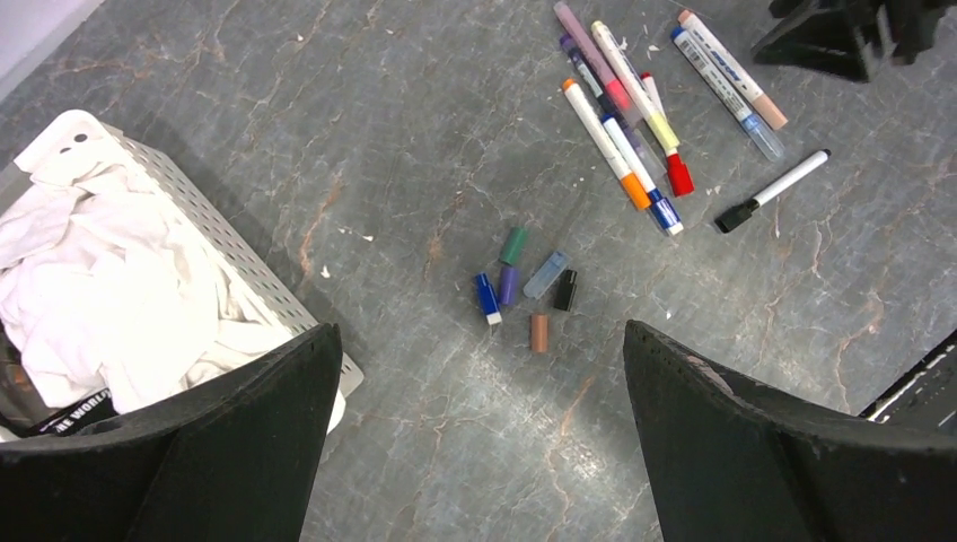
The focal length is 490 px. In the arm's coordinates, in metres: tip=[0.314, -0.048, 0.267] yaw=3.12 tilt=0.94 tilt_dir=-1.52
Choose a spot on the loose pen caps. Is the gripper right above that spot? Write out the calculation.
Loose pen caps: at (508, 285)
Spot straight below the gripper: (510, 310)
Error right in the picture ≈ -0.001 m
Error up in the picture ≈ 0.021 m
Picture right, in the arm's axes = (cos(yaw), sin(yaw)) = (cos(3.12), sin(3.12)) = (-1.000, 0.022)
Picture up, in the arm's axes = (-sin(yaw), cos(yaw)) = (-0.022, -1.000)
Move = error right × picture right + error up × picture up = -0.001 × (-1.000, 0.022) + 0.021 × (-0.022, -1.000) = (0.001, -0.021) m
Target = tip + move = (0.314, -0.048) + (0.001, -0.021) = (0.315, -0.069) m
Distance to move = √(0.001² + (-0.021)²) = 0.021 m
Lined up (within 0.02 m)? 0.021 ≥ 0.02, so no
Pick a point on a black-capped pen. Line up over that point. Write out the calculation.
Black-capped pen: at (778, 189)
Spot straight below the gripper: (510, 310)
Error right in the picture ≈ 0.215 m
Error up in the picture ≈ 0.096 m
Picture right, in the arm's axes = (cos(yaw), sin(yaw)) = (cos(3.12), sin(3.12)) = (-1.000, 0.022)
Picture up, in the arm's axes = (-sin(yaw), cos(yaw)) = (-0.022, -1.000)
Move = error right × picture right + error up × picture up = 0.215 × (-1.000, 0.022) + 0.096 × (-0.022, -1.000) = (-0.217, -0.091) m
Target = tip + move = (0.314, -0.048) + (-0.217, -0.091) = (0.097, -0.139) m
Distance to move = √((-0.217)² + (-0.091)²) = 0.235 m
Lined up already (within 0.02 m)? 0.235 ≥ 0.02, so no
